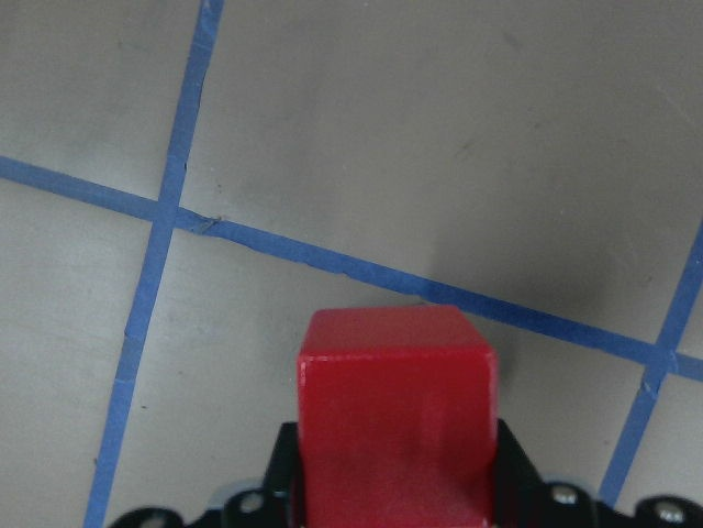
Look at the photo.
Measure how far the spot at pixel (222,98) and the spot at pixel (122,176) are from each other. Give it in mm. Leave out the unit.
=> 59
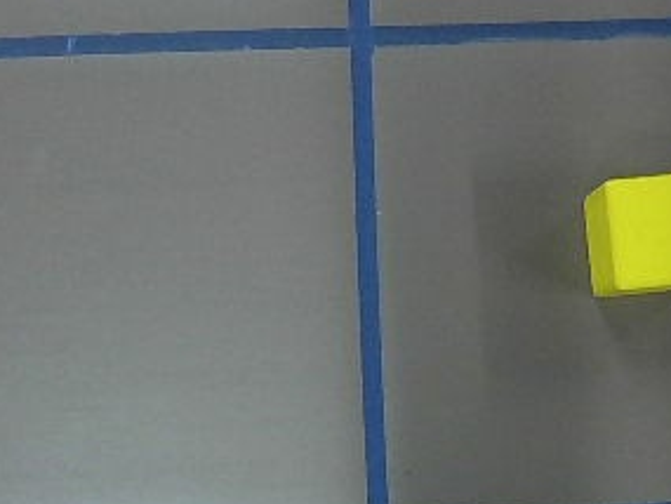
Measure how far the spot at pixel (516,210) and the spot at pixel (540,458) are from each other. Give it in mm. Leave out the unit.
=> 121
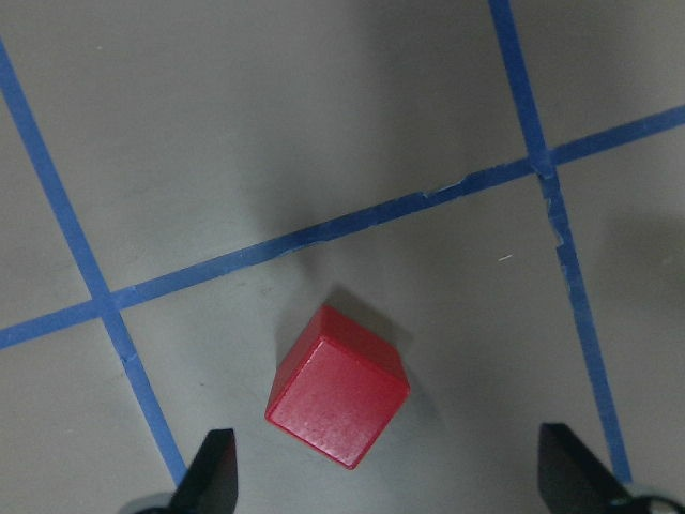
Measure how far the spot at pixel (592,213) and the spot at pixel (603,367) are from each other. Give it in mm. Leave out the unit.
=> 86
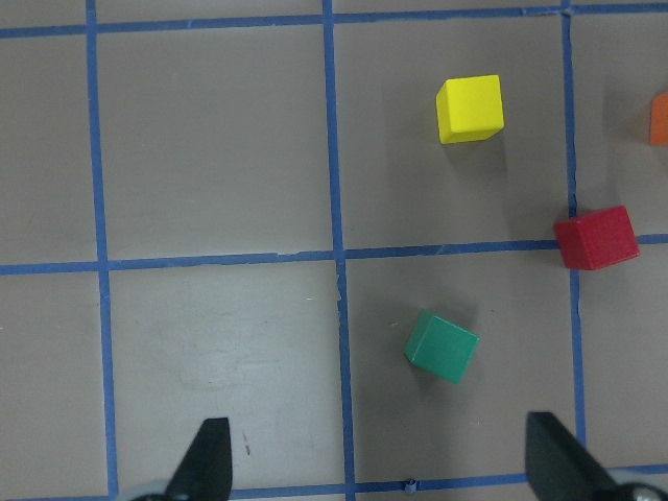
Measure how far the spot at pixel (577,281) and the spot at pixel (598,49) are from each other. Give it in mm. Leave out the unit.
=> 240
